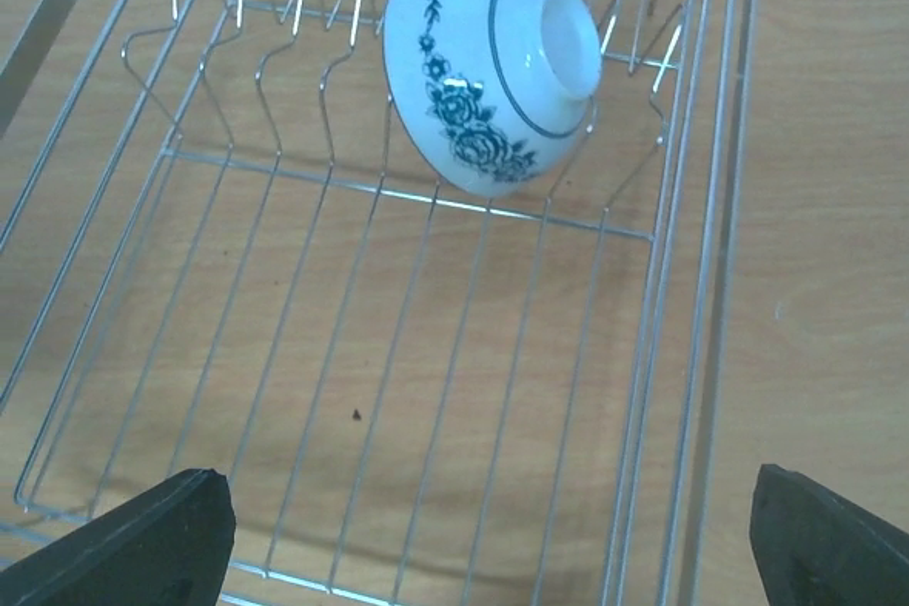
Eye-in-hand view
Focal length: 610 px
From the camera's view, does the dish rack at (447, 390) sit left or right of the gripper?
Left
Straight-line from the fingertips, is the bowl at (490, 43) at most 0.16 m away? Return a boolean.
False
If someone slid the dish rack at (447, 390) over to the bowl at (490, 43), would it travel up or down in the frame?
Up
